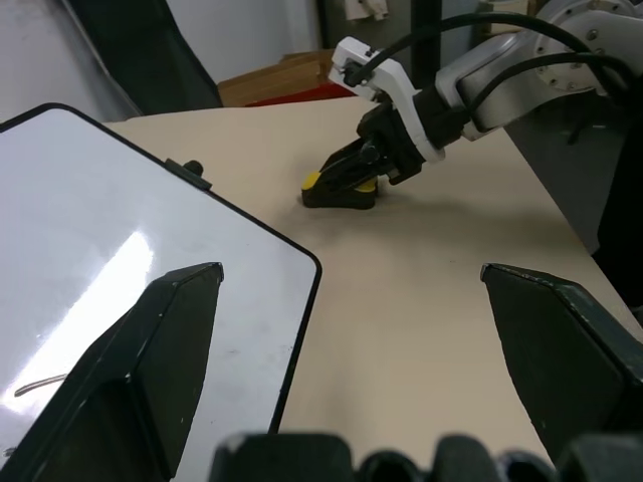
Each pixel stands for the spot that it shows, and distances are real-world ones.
The spot at pixel (208, 190) lies at a distance from the spot at pixel (416, 146) of about 16 cm.
The Euclidean distance from the spot at pixel (490, 55) to the spot at pixel (133, 349) measures 29 cm.
The distance of the spot at pixel (449, 139) from the spot at pixel (20, 339) is about 28 cm.
The spot at pixel (208, 190) has a depth from the camera of 26 cm.
The spot at pixel (490, 55) appears at a camera distance of 27 cm.
The range from the camera to the spot at pixel (133, 349) is 6 cm.
The distance between the lens and the spot at pixel (416, 146) is 30 cm.
The distance from the camera to the spot at pixel (151, 202) is 23 cm.
